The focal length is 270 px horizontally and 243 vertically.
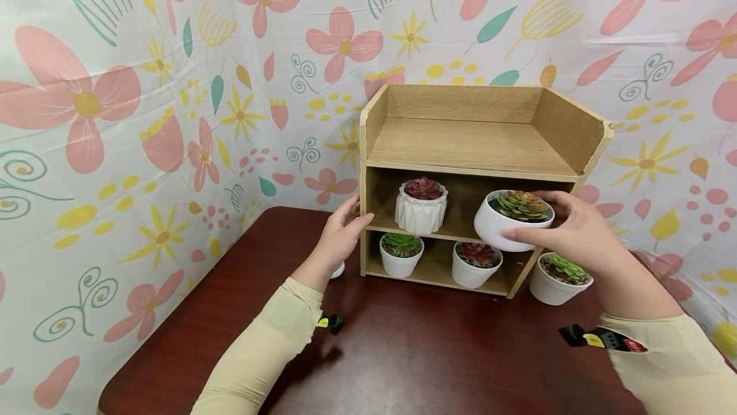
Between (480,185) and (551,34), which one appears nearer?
(551,34)

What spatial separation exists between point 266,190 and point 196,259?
323 mm

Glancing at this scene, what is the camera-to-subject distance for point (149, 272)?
44.7 cm

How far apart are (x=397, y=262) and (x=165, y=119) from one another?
0.476m

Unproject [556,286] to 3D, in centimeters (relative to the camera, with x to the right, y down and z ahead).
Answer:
(37.8, 16.8, 52.2)

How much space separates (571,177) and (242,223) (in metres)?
0.745

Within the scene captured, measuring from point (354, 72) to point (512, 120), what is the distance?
0.353 m

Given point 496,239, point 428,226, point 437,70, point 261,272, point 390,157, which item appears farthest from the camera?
point 261,272

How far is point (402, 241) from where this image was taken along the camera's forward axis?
1.842 ft

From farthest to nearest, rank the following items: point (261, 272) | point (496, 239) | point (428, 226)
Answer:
point (261, 272), point (428, 226), point (496, 239)

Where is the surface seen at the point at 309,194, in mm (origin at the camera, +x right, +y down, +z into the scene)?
(-145, -45, 820)

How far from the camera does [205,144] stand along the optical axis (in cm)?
54.0

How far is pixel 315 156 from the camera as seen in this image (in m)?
0.725

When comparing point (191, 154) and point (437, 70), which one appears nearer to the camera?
point (191, 154)

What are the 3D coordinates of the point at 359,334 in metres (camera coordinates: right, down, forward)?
(0.003, 0.265, 0.516)

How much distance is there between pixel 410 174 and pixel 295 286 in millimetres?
396

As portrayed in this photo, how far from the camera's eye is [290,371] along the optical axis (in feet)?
1.517

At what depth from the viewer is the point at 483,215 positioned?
1.354 feet

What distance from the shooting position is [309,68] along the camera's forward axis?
57.8 cm

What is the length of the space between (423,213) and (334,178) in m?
0.363

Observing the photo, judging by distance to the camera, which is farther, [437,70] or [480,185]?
[480,185]

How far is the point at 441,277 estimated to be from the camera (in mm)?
609

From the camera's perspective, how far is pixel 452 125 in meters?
0.576
